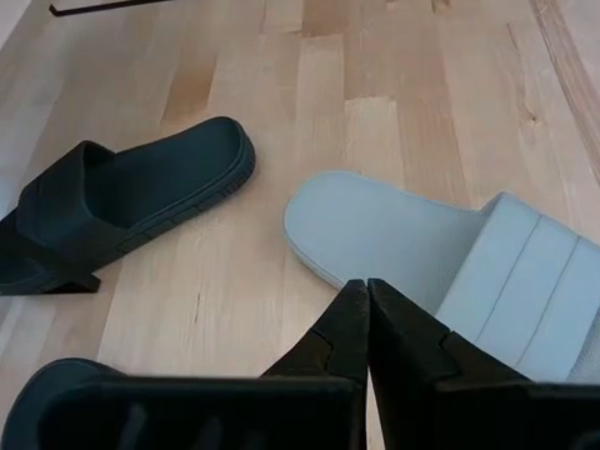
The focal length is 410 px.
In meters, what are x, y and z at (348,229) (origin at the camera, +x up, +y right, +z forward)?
(-0.003, 0.035, 0.290)

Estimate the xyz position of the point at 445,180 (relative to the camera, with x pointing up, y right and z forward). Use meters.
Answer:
(0.036, 0.118, 0.321)

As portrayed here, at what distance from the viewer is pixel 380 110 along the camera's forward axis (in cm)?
37.2

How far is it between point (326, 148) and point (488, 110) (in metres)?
0.14

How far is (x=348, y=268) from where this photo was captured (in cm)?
27.7

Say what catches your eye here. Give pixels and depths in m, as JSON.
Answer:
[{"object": "grey slide", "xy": [479, 275], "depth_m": 0.217}]

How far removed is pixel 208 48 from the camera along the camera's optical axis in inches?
18.44

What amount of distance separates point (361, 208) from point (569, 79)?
0.23 meters

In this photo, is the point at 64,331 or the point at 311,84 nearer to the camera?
the point at 64,331

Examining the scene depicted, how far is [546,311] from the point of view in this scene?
0.684 ft

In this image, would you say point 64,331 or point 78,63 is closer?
point 64,331

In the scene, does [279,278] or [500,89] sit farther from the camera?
[500,89]

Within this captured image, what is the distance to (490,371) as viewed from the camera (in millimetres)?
58

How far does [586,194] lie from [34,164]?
1.672 ft

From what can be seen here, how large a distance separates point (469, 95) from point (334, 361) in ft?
1.18

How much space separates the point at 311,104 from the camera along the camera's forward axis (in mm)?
393

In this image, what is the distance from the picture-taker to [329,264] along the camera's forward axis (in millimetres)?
281

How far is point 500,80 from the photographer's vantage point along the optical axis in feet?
1.19
